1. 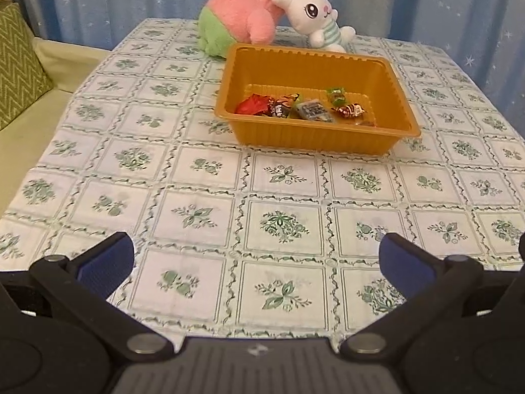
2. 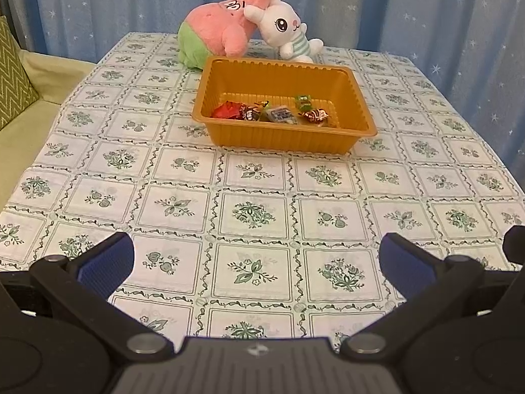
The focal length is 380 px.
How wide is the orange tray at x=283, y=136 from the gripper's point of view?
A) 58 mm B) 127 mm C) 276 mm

C)

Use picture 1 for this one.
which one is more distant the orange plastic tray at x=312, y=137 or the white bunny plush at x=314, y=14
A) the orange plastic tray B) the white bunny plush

B)

